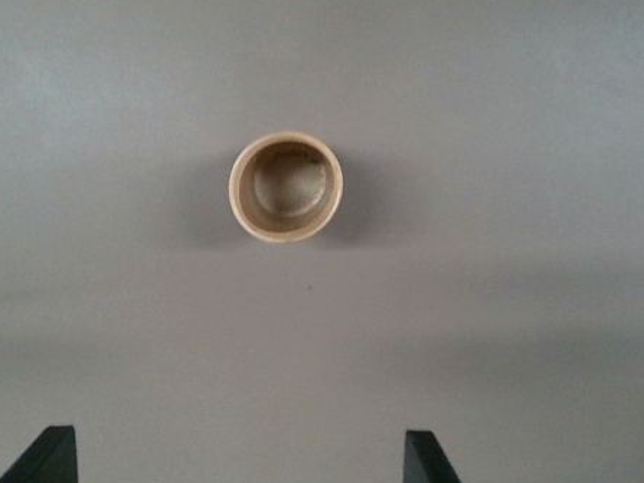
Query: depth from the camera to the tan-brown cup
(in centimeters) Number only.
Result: 51.5
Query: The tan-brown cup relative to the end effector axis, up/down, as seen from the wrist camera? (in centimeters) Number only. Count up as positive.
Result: +7.4
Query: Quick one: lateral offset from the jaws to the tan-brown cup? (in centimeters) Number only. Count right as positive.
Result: +1.8
